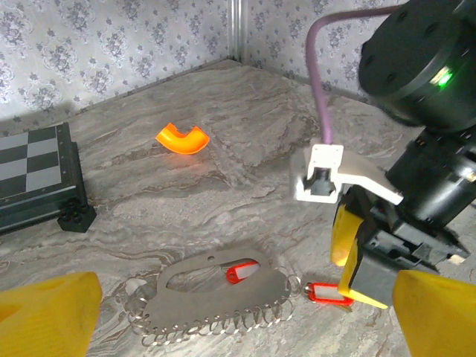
Question: How far must I translate sideways so my jaws align with the board @ (30, 178)?
Answer: Left 11 in.

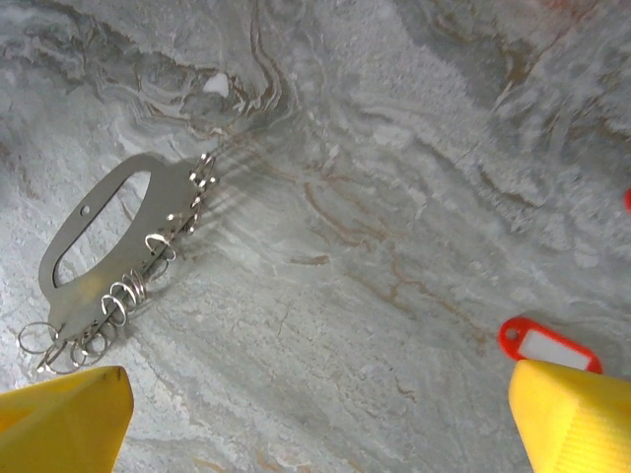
Question: How far must I translate sideways so my jaws align with the red key @ (547, 345)?
Answer: Right 5 in.

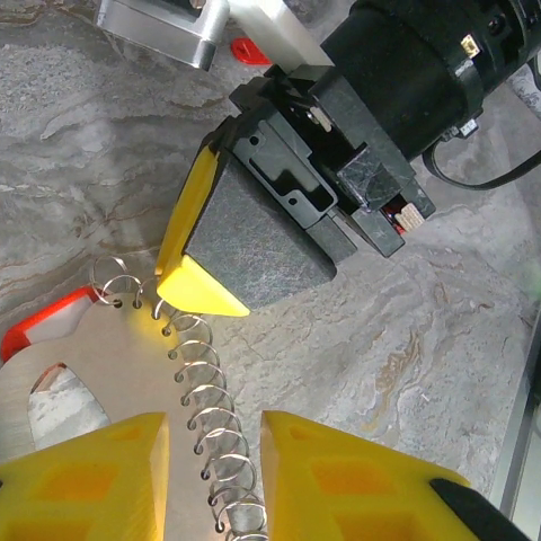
Question: How far must I translate sideways so my jaws align with the red key @ (35, 328)?
Answer: Left 3 in.

